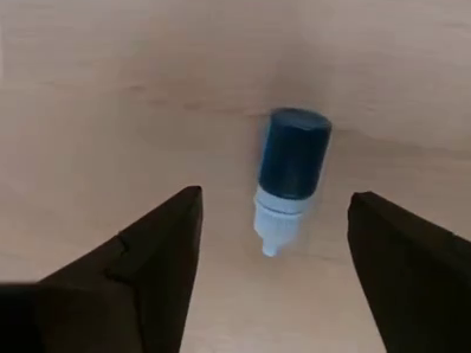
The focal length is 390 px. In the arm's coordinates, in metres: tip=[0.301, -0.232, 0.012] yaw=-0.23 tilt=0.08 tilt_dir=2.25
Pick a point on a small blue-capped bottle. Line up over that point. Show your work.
Small blue-capped bottle: pixel (288, 177)
Going straight down, the gripper lands at: (277, 185)
Offset right in the image ≈ 0.003 m
Offset up in the image ≈ 0.003 m
Image right, in the arm's axes = (cos(yaw), sin(yaw)) = (cos(-0.23), sin(-0.23)) = (0.974, -0.228)
Image up, in the arm's axes = (-sin(yaw), cos(yaw)) = (0.228, 0.974)
Move = offset right * image right + offset up * image up = 0.003 * (0.974, -0.228) + 0.003 * (0.228, 0.974) = (0.004, 0.002) m
Target = tip + move = (0.301, -0.232) + (0.004, 0.002) = (0.305, -0.230) m
Distance to move = sqrt(0.004^2 + 0.002^2) = 0.004 m
Lined up to begin with (within 0.02 m)? 0.004 < 0.02, so yes
